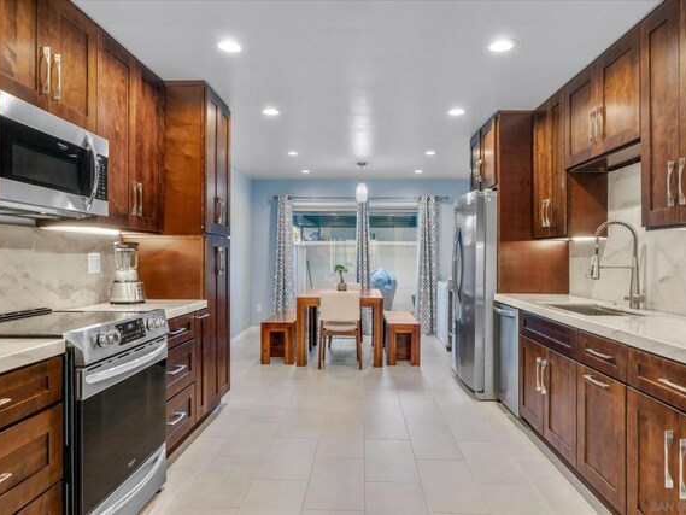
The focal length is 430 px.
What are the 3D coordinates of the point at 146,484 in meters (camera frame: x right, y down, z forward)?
(-0.94, 1.09, 2.12)

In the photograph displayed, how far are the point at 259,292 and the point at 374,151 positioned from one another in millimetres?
3160

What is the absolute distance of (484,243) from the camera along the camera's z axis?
3.67 metres

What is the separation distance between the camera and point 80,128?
2.13 m

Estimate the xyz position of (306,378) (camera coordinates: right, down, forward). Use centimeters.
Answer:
(-36, 122, 440)

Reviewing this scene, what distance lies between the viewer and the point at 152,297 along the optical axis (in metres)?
3.07

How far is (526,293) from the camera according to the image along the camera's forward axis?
362cm

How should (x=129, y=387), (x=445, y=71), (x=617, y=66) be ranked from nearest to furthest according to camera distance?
(x=129, y=387) < (x=617, y=66) < (x=445, y=71)

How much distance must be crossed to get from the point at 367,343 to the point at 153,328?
4.31 m

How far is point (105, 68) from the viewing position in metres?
2.43

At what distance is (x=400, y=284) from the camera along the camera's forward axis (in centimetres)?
739

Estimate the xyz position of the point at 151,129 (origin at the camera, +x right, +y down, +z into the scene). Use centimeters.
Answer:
(-127, -85, 292)

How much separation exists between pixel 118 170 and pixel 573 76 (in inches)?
118

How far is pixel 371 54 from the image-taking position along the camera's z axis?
8.78ft

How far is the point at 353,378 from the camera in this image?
4.40 meters

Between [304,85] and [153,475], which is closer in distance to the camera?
[153,475]

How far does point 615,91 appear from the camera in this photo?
97.8 inches

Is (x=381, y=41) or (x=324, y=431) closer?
(x=381, y=41)

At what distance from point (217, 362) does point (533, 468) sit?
90.3 inches

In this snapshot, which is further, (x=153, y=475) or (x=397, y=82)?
(x=397, y=82)

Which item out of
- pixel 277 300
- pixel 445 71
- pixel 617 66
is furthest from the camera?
pixel 277 300

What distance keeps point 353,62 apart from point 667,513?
274 cm

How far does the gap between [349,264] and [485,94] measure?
4355 millimetres
